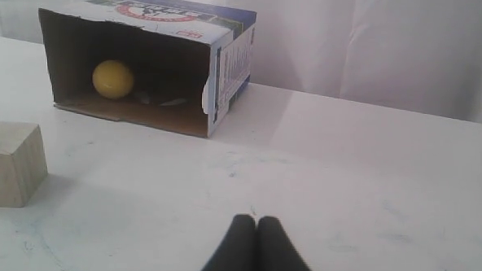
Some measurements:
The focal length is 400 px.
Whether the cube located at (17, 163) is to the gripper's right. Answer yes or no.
No

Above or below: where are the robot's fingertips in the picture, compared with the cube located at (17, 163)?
Below

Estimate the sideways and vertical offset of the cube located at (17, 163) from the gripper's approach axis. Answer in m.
Left by 0.219 m, then down by 0.084 m

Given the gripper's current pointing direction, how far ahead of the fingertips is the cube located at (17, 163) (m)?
0.246 m

